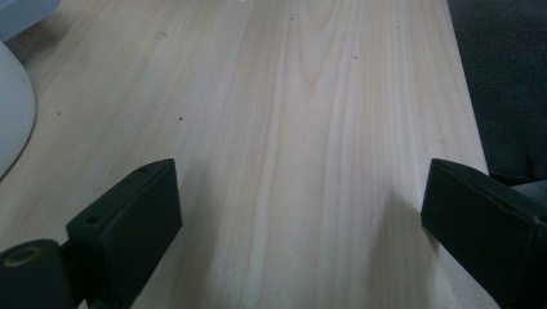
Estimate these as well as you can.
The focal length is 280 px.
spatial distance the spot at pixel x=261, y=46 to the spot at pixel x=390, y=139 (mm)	77
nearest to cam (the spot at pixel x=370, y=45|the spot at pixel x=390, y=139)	spot at pixel x=390, y=139
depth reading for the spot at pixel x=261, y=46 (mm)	141
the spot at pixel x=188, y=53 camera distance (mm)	138
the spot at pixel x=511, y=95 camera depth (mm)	238
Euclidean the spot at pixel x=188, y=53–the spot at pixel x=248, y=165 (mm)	69
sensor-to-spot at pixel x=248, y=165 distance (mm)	111
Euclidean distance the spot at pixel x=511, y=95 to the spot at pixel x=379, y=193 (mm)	220
